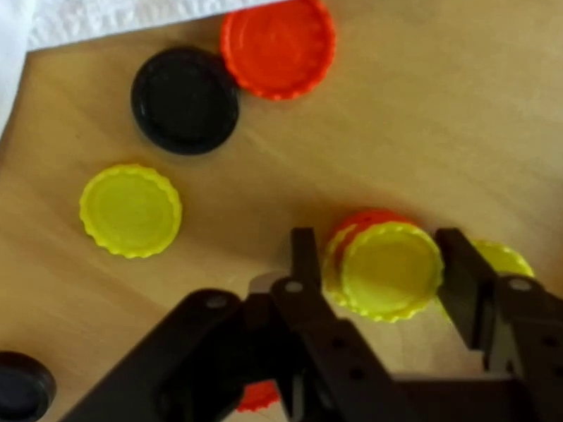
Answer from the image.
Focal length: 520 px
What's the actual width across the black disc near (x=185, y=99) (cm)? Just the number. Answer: 3.1
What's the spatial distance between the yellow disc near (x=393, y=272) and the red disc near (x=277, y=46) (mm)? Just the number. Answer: 74
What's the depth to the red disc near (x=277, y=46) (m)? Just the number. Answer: 0.144
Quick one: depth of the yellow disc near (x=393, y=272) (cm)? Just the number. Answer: 15.6
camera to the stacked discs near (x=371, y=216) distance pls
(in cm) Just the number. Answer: 16.3
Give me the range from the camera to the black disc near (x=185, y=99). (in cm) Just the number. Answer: 15.0
